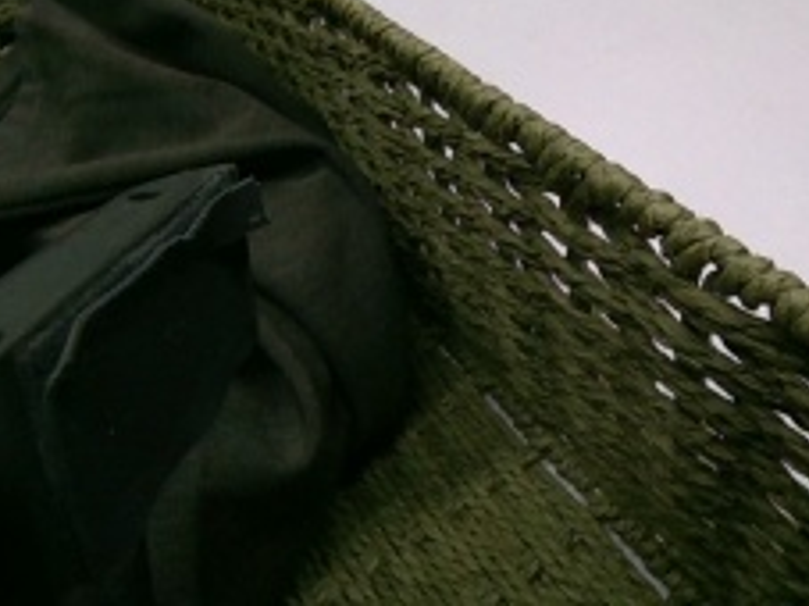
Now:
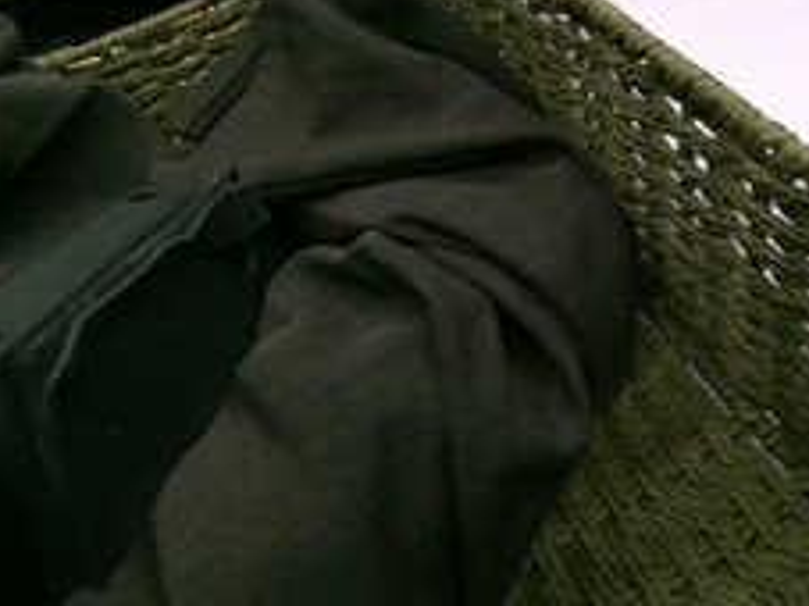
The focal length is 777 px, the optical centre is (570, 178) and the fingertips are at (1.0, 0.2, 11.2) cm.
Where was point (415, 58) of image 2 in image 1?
[185, 80]
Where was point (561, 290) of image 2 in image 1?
[303, 300]
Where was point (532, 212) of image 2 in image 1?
[284, 221]
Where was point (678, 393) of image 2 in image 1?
[471, 424]
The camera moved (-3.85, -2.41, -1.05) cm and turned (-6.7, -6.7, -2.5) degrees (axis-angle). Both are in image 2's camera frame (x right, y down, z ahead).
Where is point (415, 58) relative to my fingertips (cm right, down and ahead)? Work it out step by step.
In image 1: (185, 80)
Lens distortion: small
Without the rotation = (185, 80) rotated by (6.7, 6.7, 2.5) degrees = (292, -21)
Parallax in x = 292 - 415 = -123 px
Pixels from centre = 292 - 570 = -278 px
Depth = (focal length * move right - pixels from centre * move ahead) / parallax = (777 * (-3.85) - (-278) * (-1.05)) / (-123) = (-2991.45 - 291.9) / (-123) = -3283.35 / (-123) = 26.7 cm
Right of the camera = (x - centre x) * depth / focal length = (415 - 570) * 26.7 / 777 = -5.3 cm
Down from the camera = (y - centre y) * depth / focal length = (58 - 178) * 26.7 / 777 = -4.1 cm
Offset = (right, down, depth) - fingertips = (-5.3, -4.1, 26.7) - (1.0, 0.2, 11.2) = (-6.3, -4.3, 15.5) cm
Between the fingers? no
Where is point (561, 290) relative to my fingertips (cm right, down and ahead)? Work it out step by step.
In image 1: (303, 300)
Lens distortion: small
Without the rotation = (303, 300) rotated by (6.7, 6.7, 2.5) degrees = (400, 196)
Parallax in x = 400 - 561 = -161 px
Pixels from centre = 400 - 570 = -170 px
Depth = (focal length * move right - pixels from centre * move ahead) / parallax = (777 * (-3.85) - (-170) * (-1.05)) / (-161) = (-2991.45 - 178.5) / (-161) = -3169.95 / (-161) = 19.7 cm
Right of the camera = (x - centre x) * depth / focal length = (561 - 570) * 19.7 / 777 = -0.2 cm
Down from the camera = (y - centre y) * depth / focal length = (290 - 178) * 19.7 / 777 = 2.8 cm
Offset = (right, down, depth) - fingertips = (-0.2, 2.8, 19.7) - (1.0, 0.2, 11.2) = (-1.2, 2.6, 8.5) cm
Between the fingers? no
